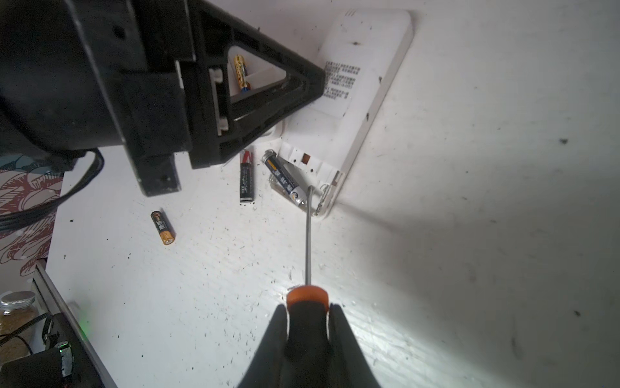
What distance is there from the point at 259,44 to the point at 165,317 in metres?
0.27

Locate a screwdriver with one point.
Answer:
[308,242]

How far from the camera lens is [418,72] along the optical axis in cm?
12.8

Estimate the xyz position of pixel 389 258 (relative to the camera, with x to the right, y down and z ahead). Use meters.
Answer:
(0.047, 0.037, 0.128)

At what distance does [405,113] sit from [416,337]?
11.8cm

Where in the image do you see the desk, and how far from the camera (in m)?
(469, 201), 0.110 m

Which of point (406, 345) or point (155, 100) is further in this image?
point (406, 345)

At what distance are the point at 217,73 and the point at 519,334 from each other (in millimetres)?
172

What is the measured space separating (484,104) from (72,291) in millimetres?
600

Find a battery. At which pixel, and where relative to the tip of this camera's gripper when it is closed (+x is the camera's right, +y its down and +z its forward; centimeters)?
[284,181], offset (-1.7, -5.7, 6.1)

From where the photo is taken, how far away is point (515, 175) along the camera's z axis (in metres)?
0.10

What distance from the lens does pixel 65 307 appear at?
38.1 cm

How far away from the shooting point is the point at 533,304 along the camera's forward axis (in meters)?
0.10

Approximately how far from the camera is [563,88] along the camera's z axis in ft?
0.32

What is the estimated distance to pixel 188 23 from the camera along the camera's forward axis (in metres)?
0.08

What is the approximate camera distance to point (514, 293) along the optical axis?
9.9 cm

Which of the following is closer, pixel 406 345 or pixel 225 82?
pixel 225 82

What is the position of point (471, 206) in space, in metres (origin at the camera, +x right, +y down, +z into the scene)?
(0.082, 0.008, 0.110)

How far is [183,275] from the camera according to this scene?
22.3 cm

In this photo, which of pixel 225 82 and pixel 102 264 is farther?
pixel 102 264
